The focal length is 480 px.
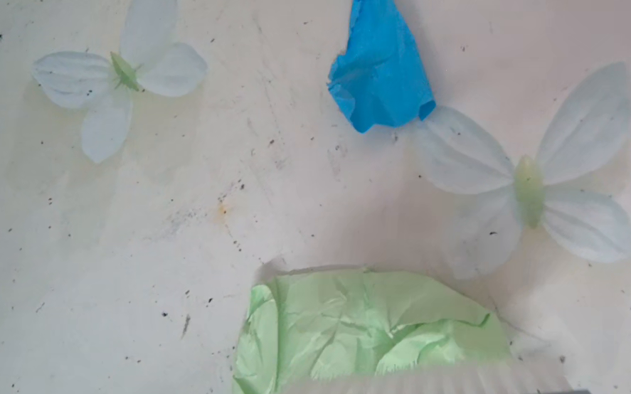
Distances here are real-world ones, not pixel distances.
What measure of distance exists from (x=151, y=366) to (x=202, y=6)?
18.9 cm

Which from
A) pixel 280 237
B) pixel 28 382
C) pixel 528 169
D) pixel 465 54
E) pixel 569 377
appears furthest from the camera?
pixel 28 382

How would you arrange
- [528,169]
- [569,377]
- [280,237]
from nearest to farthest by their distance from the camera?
1. [569,377]
2. [528,169]
3. [280,237]

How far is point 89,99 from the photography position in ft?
1.05

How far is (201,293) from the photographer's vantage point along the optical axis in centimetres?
27.0

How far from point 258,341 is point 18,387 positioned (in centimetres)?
15.1

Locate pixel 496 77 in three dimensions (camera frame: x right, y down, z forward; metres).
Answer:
(0.089, -0.055, 0.223)

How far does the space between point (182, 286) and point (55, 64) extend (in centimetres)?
15.9

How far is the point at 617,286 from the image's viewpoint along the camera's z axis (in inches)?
7.32

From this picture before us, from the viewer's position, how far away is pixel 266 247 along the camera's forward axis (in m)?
0.26

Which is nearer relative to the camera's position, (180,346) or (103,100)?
(180,346)

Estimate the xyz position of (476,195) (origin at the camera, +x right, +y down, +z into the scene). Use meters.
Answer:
(0.077, 0.000, 0.218)

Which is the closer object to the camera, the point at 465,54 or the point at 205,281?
the point at 465,54

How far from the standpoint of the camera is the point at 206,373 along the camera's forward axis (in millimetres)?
261

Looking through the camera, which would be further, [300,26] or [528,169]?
[300,26]

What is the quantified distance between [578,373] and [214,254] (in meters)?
0.19

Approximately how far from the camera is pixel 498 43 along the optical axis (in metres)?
0.23

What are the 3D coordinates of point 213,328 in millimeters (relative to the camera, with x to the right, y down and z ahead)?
(-50, 65, 264)

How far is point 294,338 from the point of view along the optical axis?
0.769 feet

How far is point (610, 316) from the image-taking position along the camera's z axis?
0.609ft

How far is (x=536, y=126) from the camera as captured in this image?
0.692ft

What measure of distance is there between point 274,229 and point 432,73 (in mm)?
110

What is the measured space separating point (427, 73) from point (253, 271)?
13.0 cm
